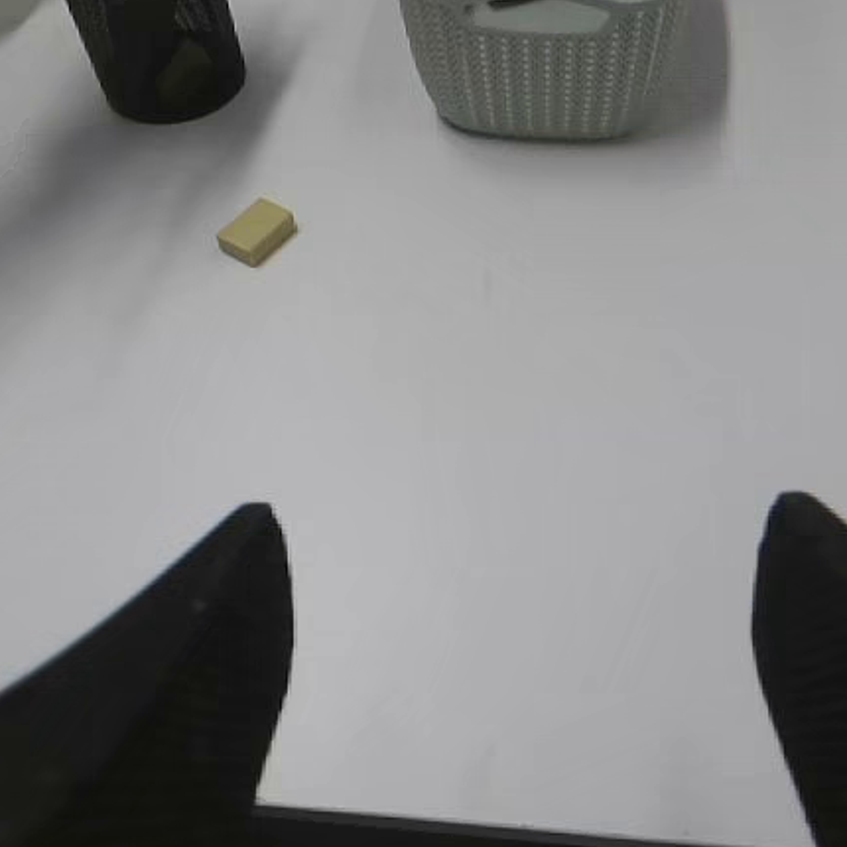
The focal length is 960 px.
Find how much the basket at (544, 46) is above or below the end effector axis, per the wrist camera. 2.4 centimeters up
Which direction and how far sideways to align the fingertips with the basket at (544, 46)? 1.5 centimeters right
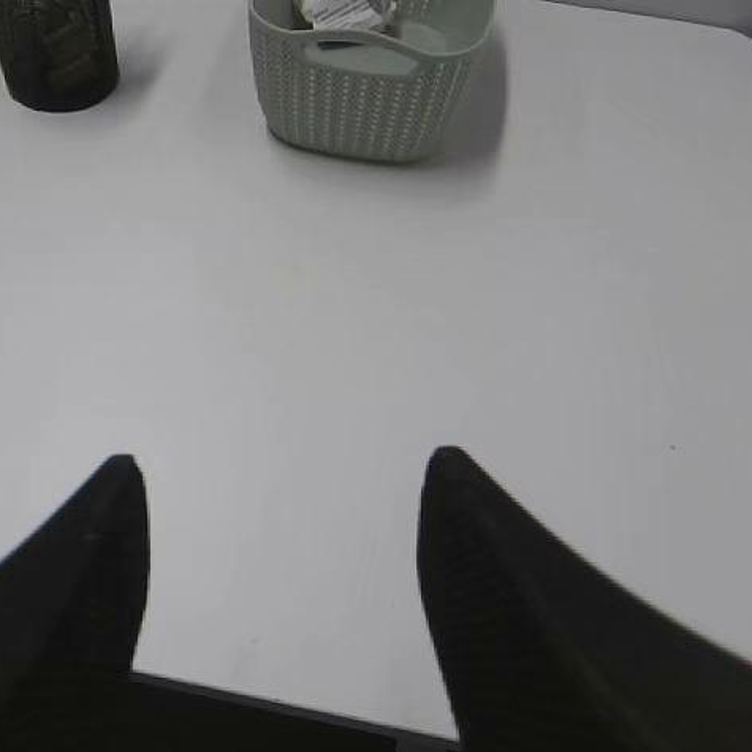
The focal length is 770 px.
Find how much the basket at (363, 95) is above or below the end effector axis, per the wrist camera. 1.9 centimeters up
Which direction and how far sideways to align the fingertips with the basket at (363, 95)? 5.2 centimeters right
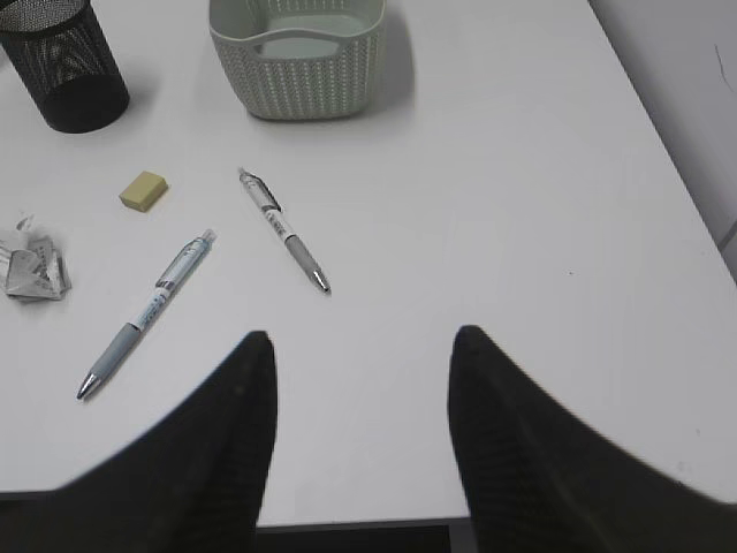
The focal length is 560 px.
Which direction and how far sideways to align the fingertips with the pens at (285, 230)? 5.6 centimeters left
